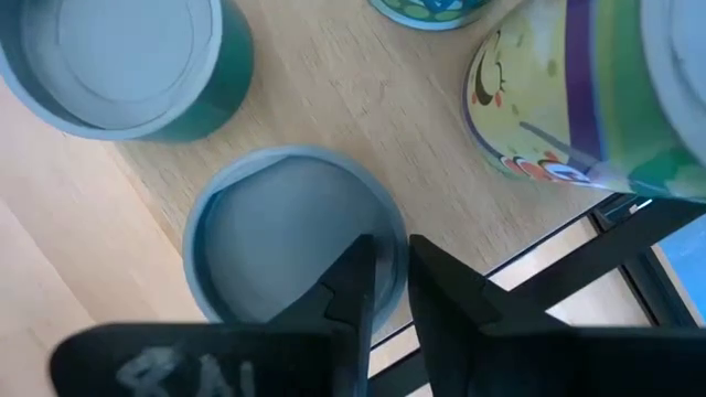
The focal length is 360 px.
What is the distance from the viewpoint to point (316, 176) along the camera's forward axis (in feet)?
0.359

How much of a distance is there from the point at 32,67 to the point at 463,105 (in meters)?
0.134

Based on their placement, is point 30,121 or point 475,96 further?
point 30,121

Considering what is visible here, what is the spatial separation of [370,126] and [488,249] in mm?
65

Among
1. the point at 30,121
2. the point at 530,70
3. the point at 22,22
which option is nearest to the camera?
the point at 530,70

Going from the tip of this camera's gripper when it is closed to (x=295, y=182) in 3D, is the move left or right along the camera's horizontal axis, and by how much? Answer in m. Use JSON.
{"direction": "left", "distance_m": 0.028}

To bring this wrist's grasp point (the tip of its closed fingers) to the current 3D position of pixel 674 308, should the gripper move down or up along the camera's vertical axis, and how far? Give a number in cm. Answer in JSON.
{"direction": "down", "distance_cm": 6.9}

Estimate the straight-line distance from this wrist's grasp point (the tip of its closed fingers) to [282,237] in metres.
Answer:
0.032

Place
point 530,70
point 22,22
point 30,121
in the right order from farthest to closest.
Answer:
point 30,121
point 22,22
point 530,70

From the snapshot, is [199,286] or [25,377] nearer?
[199,286]

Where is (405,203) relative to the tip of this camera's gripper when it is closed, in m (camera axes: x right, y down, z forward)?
(0.010, -0.016, 0.025)

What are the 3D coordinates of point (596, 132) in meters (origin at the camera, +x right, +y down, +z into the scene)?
(0.044, -0.011, 0.064)

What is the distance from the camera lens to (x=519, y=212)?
13.3cm

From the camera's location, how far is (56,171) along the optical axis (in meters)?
0.281

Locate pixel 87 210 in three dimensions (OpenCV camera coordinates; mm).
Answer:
(-213, 11, 284)

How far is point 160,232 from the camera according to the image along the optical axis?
0.936 feet

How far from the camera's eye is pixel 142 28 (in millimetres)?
102

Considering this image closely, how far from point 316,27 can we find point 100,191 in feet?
0.818

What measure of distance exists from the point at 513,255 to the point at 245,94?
0.386 feet

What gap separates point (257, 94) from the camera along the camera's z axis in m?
0.131

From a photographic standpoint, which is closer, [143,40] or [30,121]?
[143,40]

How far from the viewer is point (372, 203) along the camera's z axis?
109mm

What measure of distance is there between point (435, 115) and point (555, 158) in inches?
2.20

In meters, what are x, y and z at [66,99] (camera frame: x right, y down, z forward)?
(-0.082, -0.028, 0.101)

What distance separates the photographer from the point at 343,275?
0.078 metres

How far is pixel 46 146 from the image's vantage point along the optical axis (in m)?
0.280

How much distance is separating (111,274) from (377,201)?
0.917 ft
